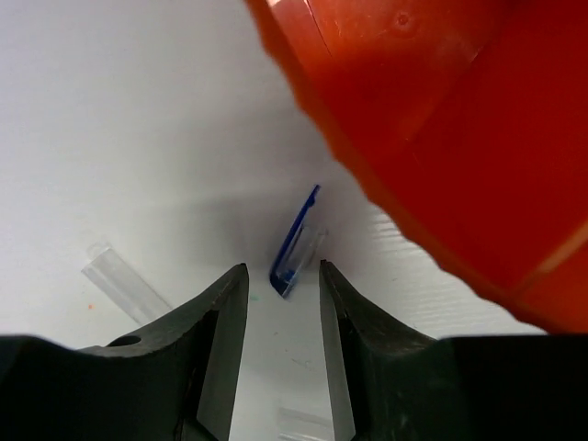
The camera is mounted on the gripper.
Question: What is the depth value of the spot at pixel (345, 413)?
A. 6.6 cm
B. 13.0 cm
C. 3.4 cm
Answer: A. 6.6 cm

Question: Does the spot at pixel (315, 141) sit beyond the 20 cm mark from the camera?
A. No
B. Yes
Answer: A. No

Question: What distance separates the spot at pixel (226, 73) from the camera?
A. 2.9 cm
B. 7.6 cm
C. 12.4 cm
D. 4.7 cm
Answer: C. 12.4 cm

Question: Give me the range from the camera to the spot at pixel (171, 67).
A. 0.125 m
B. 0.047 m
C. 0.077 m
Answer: A. 0.125 m

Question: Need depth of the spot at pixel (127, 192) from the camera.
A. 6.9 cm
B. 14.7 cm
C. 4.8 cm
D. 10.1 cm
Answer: B. 14.7 cm

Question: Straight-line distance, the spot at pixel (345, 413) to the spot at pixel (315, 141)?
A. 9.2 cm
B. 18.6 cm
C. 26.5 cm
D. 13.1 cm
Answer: A. 9.2 cm

